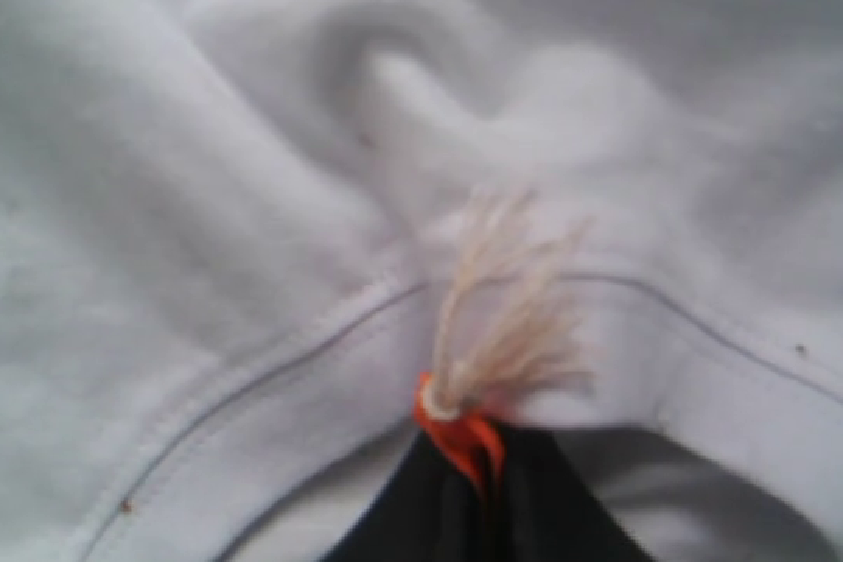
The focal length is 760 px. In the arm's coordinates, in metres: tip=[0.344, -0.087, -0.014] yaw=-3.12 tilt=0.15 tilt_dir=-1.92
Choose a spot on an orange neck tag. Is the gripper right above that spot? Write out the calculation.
Orange neck tag: at (459, 436)
Spot straight below the gripper: (487, 436)
Error right in the picture ≈ -0.005 m
Error up in the picture ≈ 0.011 m
Picture right, in the arm's axes = (cos(yaw), sin(yaw)) = (cos(-3.12), sin(-3.12)) = (-1.000, -0.022)
Picture up, in the arm's axes = (-sin(yaw), cos(yaw)) = (0.022, -1.000)
Move = error right × picture right + error up × picture up = -0.005 × (-1.000, -0.022) + 0.011 × (0.022, -1.000) = (0.005, -0.011) m
Goal = tip + move = (0.344, -0.087) + (0.005, -0.011) = (0.349, -0.098) m
Distance to move = √(0.005² + (-0.011)²) = 0.012 m
Lined up (within 0.02 m)? 0.012 < 0.02, so yes
